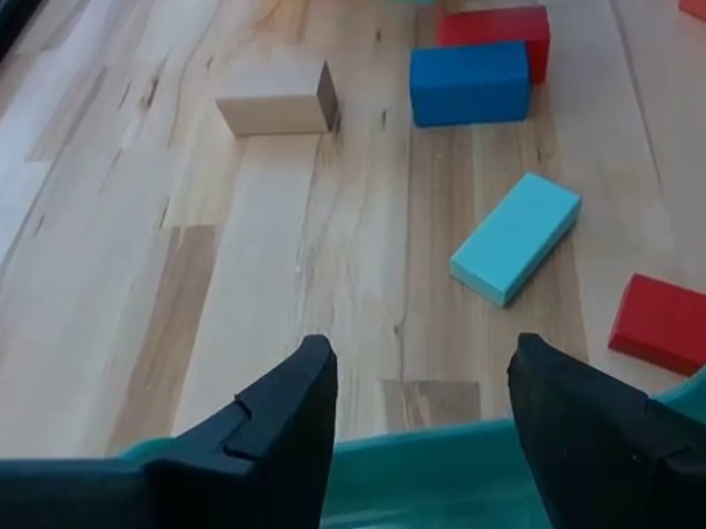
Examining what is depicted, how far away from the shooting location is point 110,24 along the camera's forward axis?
404 mm

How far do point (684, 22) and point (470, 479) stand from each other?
287 millimetres

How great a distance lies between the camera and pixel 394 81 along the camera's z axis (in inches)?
12.09

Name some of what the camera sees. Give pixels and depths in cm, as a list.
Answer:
- plain wood-coloured block (275,102): 28.0 cm
- teal bar (517,236): 21.8 cm
- red bar (697,319): 18.4 cm

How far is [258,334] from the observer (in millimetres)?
236

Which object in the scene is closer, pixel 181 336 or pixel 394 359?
pixel 394 359

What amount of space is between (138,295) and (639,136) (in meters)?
0.267

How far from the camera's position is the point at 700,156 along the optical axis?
0.778ft

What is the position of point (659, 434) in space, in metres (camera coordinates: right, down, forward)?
(0.039, 0.021, 0.061)

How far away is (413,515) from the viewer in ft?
0.591

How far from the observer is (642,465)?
5.9cm

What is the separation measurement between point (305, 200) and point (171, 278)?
8.0 centimetres

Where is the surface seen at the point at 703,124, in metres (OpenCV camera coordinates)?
(0.177, -0.071, 0.247)

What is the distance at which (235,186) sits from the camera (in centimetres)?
28.8

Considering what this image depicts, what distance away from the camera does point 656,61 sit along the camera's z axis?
275 mm

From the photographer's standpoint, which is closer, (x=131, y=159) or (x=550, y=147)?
(x=550, y=147)

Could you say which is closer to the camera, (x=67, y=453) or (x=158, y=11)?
(x=67, y=453)

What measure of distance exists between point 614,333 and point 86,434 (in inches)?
9.01
